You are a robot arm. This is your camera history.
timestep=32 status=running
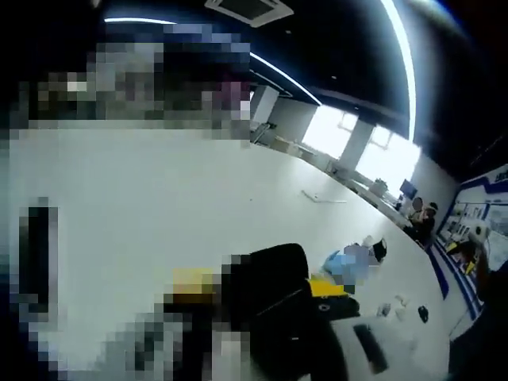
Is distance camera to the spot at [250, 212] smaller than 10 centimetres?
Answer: Nope.
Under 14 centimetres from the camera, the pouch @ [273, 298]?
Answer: Yep.
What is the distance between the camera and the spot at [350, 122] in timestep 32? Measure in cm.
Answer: Roughly 410.5 centimetres.
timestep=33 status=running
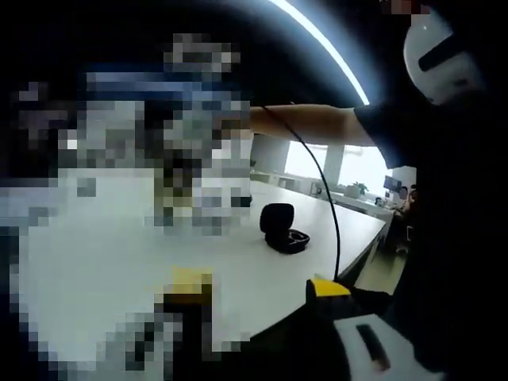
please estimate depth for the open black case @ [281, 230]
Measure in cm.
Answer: Roughly 31.5 centimetres.
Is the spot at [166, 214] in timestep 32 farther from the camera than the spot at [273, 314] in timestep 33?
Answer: Yep.
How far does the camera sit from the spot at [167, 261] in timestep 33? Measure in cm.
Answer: Roughly 17.1 centimetres.
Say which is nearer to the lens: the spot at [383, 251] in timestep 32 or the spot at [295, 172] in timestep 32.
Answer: The spot at [383, 251] in timestep 32.
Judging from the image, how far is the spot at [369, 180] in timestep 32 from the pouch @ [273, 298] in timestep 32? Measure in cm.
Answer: Roughly 490.3 centimetres.
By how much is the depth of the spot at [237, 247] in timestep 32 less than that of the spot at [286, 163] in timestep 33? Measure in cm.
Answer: 558.6 centimetres.
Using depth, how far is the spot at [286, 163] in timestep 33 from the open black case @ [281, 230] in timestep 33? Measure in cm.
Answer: Roughly 568.8 centimetres.
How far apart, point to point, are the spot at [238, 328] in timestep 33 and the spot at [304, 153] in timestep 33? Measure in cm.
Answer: Roughly 568.1 centimetres.
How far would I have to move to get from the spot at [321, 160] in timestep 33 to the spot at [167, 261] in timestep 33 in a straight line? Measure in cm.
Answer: Roughly 536.4 centimetres.
